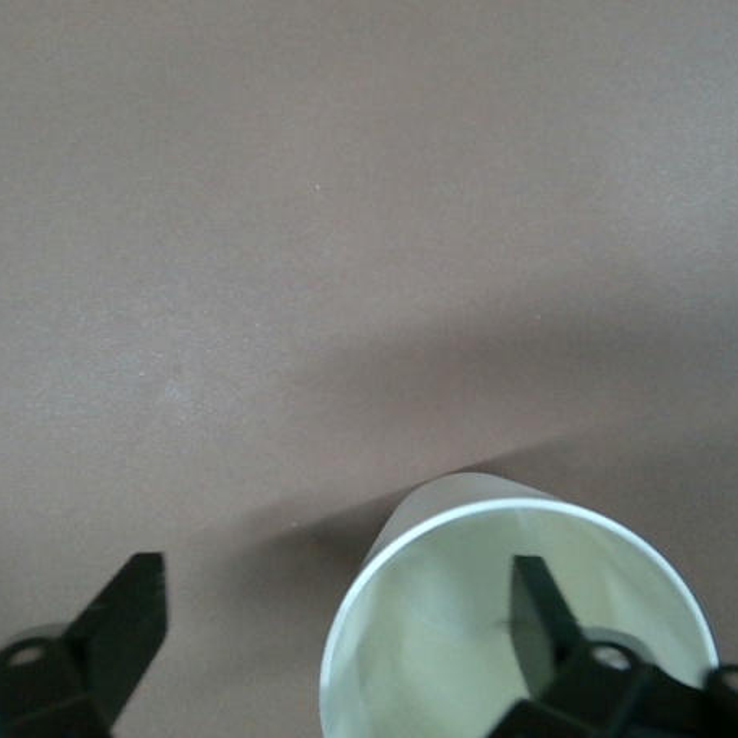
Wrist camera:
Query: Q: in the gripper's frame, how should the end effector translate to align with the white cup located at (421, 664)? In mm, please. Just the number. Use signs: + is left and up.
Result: (-24, -32)
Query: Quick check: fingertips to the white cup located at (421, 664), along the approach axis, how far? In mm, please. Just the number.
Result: 21
